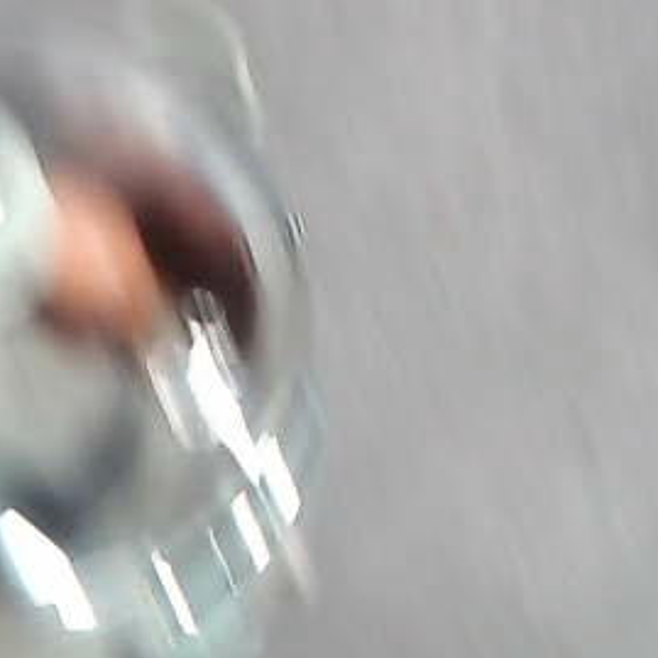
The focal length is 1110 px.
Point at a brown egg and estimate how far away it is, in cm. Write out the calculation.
Location: (103, 272)
Opposite edges: (103, 335), (106, 186)
Size in the image = sqrt((106 - 103)**2 + (335 - 186)**2) = 149 px
Real size ~ 6.1 cm
Depth = focal length * real size / size in the image = 1110 * 6.1 / 149 = 45.4 cm
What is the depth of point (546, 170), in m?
0.608
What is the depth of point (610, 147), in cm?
62.2
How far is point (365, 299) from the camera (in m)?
0.552
